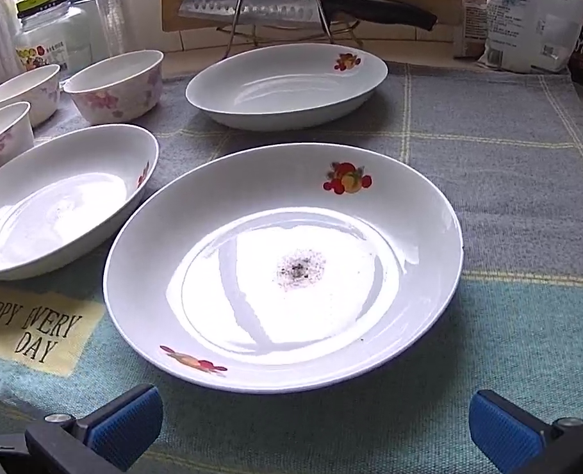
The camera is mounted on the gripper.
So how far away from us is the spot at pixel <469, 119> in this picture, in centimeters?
38.4 centimeters.
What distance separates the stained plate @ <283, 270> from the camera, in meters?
0.256 meters.
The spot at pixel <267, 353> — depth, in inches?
8.5 inches.
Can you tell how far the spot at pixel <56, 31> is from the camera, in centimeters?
56.3 centimeters.
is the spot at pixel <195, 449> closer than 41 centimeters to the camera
Yep.
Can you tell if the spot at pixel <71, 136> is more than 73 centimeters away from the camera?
Nope.
